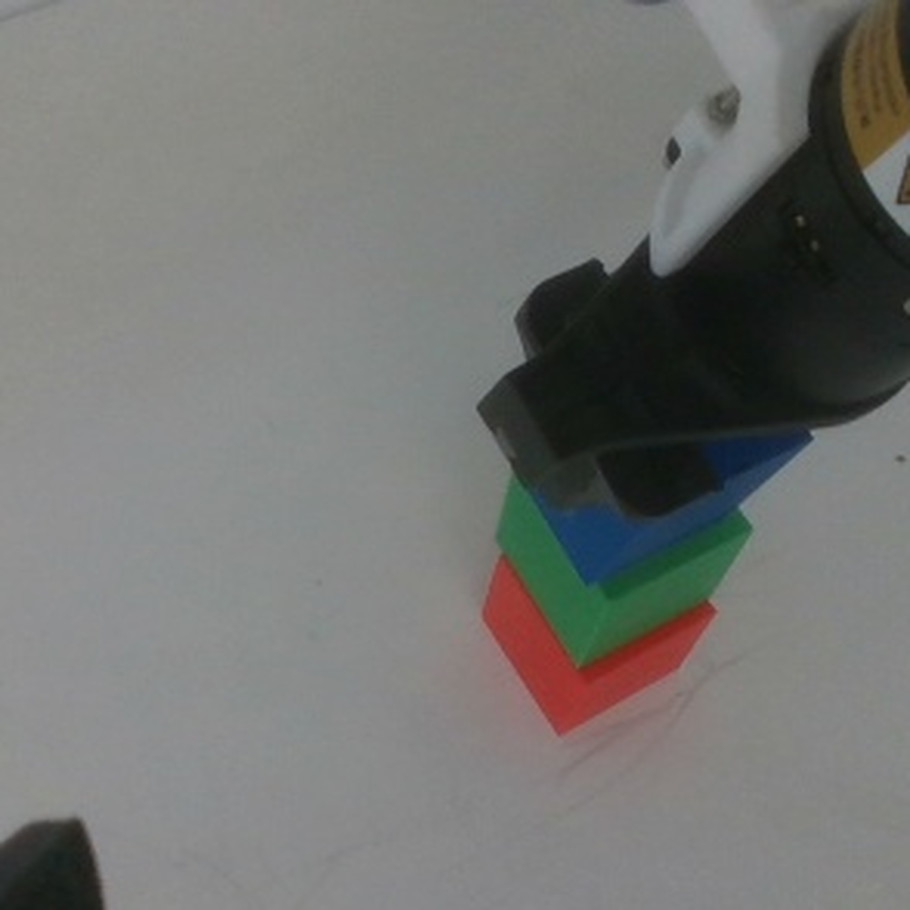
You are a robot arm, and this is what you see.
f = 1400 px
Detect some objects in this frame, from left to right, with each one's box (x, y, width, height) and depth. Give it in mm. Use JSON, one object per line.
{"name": "red block", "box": [483, 557, 232, 180], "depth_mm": 436}
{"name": "green block", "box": [498, 480, 254, 185], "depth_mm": 390}

